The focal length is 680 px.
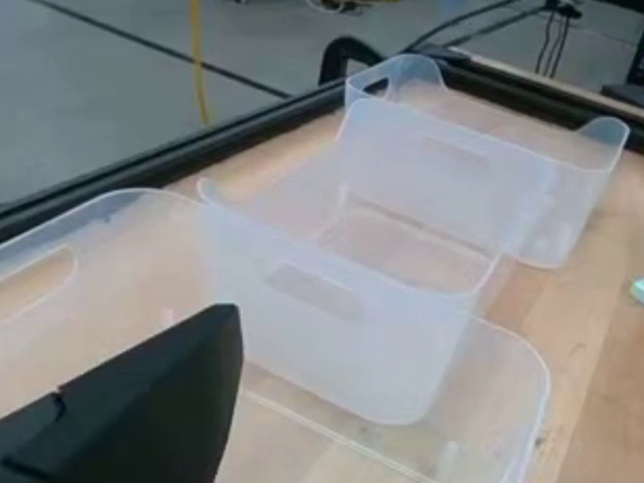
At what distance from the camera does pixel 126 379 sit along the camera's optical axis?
0.08 m

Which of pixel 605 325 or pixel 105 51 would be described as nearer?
pixel 605 325

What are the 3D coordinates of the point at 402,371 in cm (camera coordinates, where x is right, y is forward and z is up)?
(3.5, 28.8, -5.5)

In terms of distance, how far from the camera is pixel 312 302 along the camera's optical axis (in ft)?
0.94

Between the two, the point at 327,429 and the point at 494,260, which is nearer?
the point at 327,429

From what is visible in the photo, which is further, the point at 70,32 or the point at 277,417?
the point at 70,32

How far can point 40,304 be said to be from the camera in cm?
33.3

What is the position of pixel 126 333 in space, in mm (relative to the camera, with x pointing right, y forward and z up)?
(-94, 344, -44)

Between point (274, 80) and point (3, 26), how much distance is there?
1.28m

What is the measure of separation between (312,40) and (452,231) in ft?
11.92

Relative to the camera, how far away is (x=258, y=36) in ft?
12.53

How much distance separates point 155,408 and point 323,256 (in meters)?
0.19

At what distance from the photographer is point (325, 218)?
463mm

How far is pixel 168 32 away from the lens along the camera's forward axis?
359.0cm

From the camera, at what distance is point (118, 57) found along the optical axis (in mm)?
3151

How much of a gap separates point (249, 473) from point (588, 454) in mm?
158

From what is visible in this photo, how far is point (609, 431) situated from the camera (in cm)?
32.9
